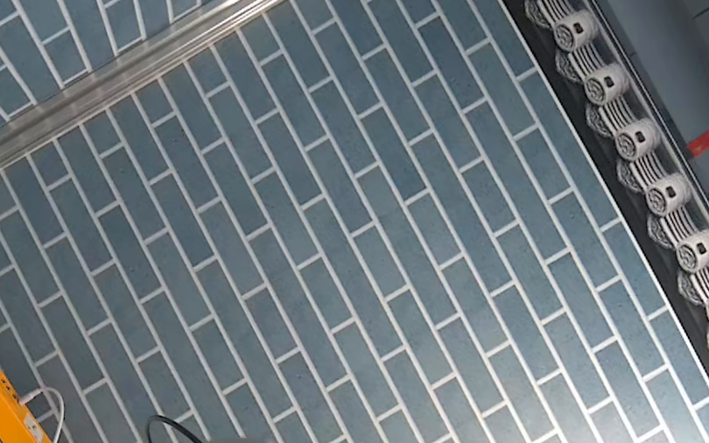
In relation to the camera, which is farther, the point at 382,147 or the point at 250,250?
the point at 382,147

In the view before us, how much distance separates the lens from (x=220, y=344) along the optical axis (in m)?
0.741

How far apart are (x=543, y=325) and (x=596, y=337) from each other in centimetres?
7.1

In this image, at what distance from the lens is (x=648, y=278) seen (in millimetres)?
873

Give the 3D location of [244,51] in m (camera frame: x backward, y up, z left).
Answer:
(-0.828, 0.205, 0.153)

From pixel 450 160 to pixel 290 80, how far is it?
0.767 feet

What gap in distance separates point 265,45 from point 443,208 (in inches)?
12.19

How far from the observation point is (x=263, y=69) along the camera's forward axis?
2.717 ft

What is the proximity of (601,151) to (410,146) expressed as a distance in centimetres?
25.1

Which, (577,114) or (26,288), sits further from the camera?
(577,114)

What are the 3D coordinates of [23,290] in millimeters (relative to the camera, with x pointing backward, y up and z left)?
(-703, -77, 433)

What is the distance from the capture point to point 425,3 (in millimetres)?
890

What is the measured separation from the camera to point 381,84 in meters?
0.855

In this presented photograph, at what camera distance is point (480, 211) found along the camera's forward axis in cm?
84.5

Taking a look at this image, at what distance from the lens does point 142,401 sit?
70.6 cm

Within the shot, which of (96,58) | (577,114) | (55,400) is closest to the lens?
(55,400)

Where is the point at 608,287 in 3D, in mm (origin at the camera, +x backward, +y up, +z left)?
(-859, -91, -323)

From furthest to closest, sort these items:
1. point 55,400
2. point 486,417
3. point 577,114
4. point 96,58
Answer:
point 577,114
point 486,417
point 96,58
point 55,400

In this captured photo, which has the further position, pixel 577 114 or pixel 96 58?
pixel 577 114

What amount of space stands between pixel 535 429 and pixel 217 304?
0.444 meters

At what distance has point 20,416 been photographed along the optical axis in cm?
58.6

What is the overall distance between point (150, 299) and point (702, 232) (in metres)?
0.728

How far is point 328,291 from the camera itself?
0.783 m
